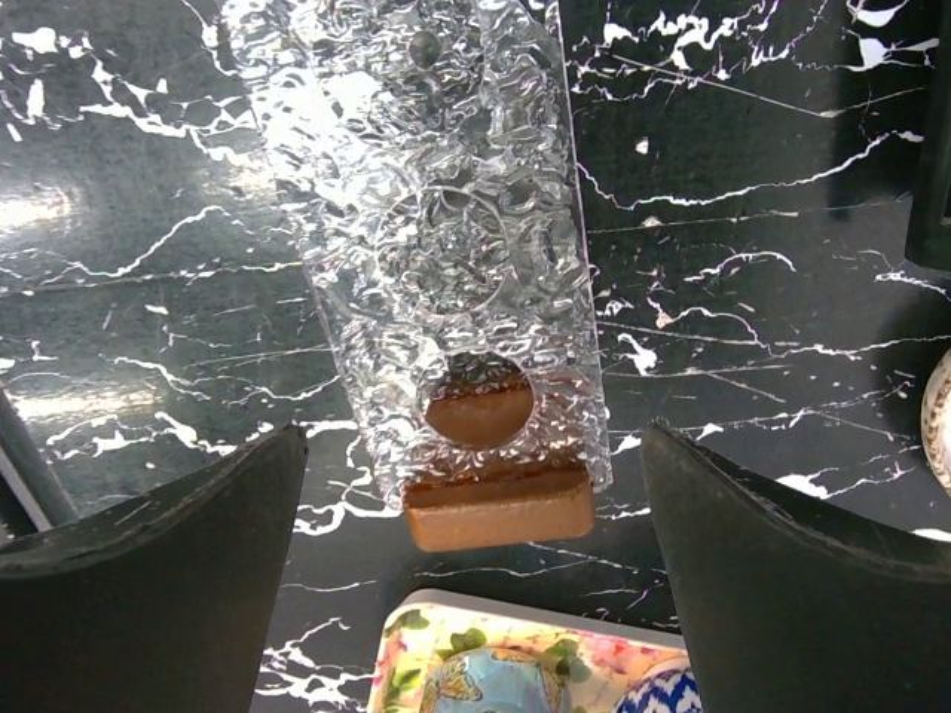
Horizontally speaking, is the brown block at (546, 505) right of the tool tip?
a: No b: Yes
b
